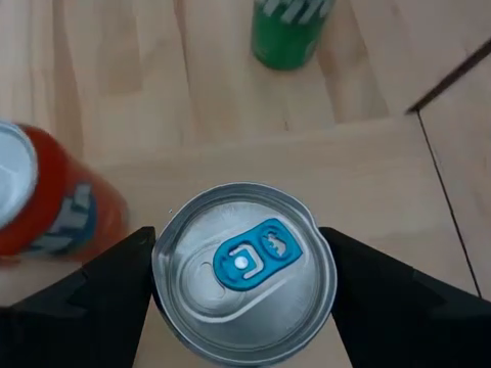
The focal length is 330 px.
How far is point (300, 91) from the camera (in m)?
0.325
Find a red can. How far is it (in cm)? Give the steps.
Position in the image: (10, 197)
Edges: (17, 255), (24, 125)
Apparent size = sqrt((24 - 17)^2 + (255 - 125)^2) = 130 px
Actual size: about 5.9 cm
Distance from the camera = focal length * actual size / apparent size = 330 * 5.9 / 130 = 15.0 cm
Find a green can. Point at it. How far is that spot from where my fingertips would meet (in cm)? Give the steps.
Where the fingertips would meet: at (237, 244), depth: about 11.0 cm
Green can: at (287, 19), depth: about 26.0 cm
Forward = object depth - fingertip depth = 26.0 - 11.0 = 15.0 cm
Right of the fingertips: about 5.4 cm
Down from the fingertips: about -15.1 cm
Total distance = sqrt(forward^2 + right^2 + down^2) = sqrt(15.0^2 + 5.4^2 + (-15.1)^2) = 22.0 cm
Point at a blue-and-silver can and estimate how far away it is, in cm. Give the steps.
Position in the image: (243, 270)
Edges: (166, 319), (319, 233)
Apparent size = sqrt((319 - 166)^2 + (319 - 233)^2) = 176 px
Actual size: about 4.8 cm
Distance from the camera = focal length * actual size / apparent size = 330 * 4.8 / 176 = 9.0 cm
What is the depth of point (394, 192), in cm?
24.9
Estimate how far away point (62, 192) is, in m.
0.153
